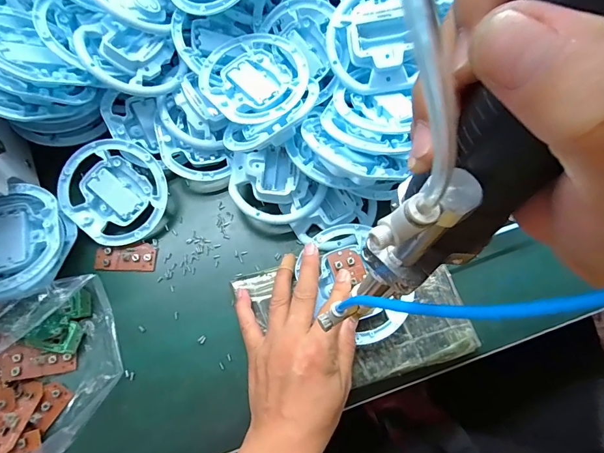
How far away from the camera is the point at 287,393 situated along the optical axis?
0.276 meters

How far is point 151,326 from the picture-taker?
36.5cm

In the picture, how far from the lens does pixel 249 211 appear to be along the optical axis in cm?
37.2

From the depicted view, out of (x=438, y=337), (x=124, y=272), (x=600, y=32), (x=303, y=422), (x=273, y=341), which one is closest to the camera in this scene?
(x=600, y=32)

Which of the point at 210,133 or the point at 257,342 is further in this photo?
the point at 210,133

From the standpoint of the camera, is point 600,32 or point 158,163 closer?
point 600,32

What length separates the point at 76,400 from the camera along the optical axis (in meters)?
0.342

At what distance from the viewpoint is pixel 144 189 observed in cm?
38.8

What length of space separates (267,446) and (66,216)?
0.957 ft

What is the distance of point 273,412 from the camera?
10.92 inches

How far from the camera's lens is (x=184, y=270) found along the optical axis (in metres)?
0.382

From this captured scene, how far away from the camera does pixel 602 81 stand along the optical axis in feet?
0.209

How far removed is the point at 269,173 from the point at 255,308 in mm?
133

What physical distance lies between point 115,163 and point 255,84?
16.7 centimetres

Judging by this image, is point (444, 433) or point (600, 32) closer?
point (600, 32)

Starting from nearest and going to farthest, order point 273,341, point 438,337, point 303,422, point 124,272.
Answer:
point 303,422
point 273,341
point 438,337
point 124,272

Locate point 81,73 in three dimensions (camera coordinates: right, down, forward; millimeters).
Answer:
(-213, -147, 357)

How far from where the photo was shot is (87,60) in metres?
0.347

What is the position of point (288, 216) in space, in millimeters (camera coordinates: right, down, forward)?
(-13, -10, 375)

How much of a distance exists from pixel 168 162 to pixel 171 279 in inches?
4.81

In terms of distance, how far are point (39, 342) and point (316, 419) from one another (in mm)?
268

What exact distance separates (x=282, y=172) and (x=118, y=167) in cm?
17.1

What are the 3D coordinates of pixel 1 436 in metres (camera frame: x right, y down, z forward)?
(-0.255, 0.178, 0.314)
